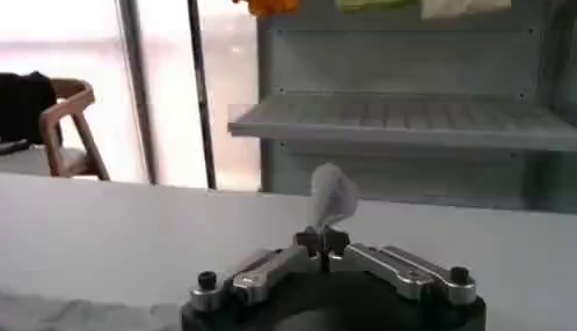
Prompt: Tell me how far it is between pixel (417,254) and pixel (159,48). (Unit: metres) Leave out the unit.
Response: 1.64

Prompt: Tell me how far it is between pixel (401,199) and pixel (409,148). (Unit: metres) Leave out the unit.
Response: 0.19

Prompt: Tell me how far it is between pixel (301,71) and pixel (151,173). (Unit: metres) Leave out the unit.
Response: 1.03

